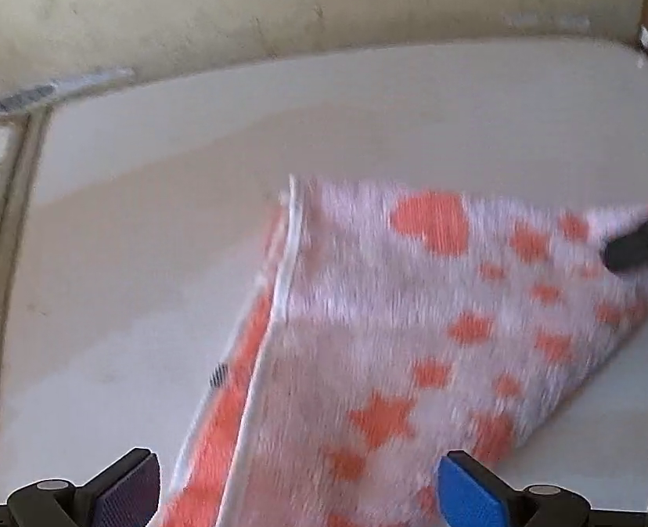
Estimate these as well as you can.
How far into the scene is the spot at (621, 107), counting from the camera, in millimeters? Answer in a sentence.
The depth is 441 millimetres.
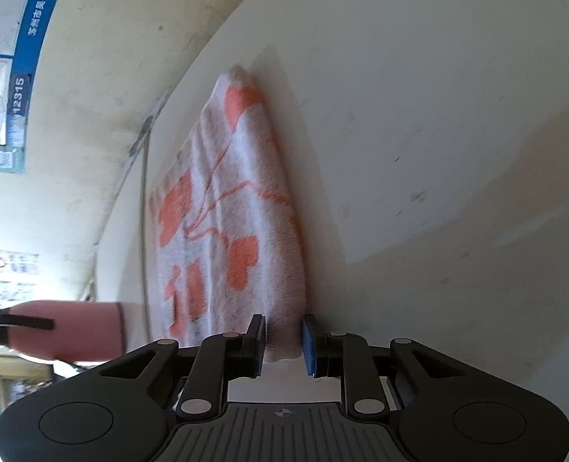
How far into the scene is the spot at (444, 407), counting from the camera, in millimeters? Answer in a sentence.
The depth is 50 millimetres.
